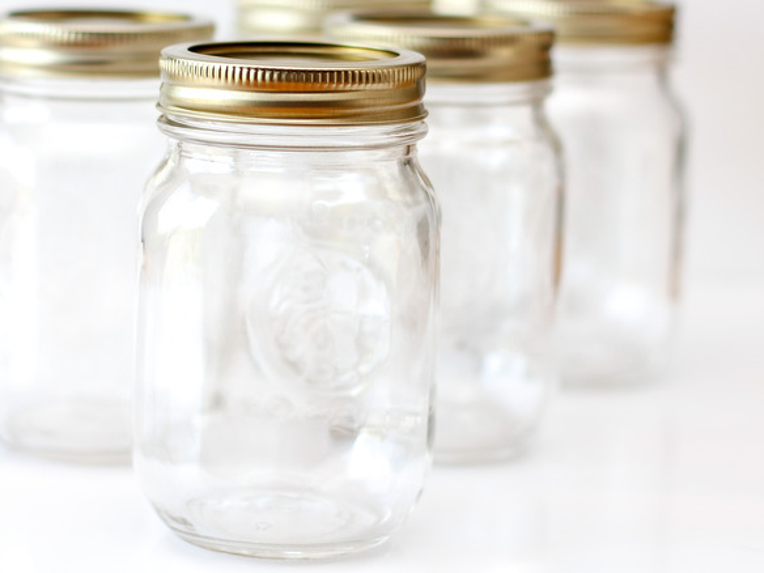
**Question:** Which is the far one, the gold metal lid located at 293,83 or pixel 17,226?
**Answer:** Pixel 17,226 lies farther out.

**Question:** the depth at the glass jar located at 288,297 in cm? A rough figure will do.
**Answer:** It's about 71 cm away.

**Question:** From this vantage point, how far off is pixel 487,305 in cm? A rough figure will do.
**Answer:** Around 82 cm.

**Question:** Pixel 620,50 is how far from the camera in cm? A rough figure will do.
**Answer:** The depth is 89 cm.

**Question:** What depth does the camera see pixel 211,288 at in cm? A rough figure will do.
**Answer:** That's 71 cm.

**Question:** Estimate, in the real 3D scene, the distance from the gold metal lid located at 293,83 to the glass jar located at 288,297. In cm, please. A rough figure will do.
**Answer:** Roughly 7 cm in a straight line.

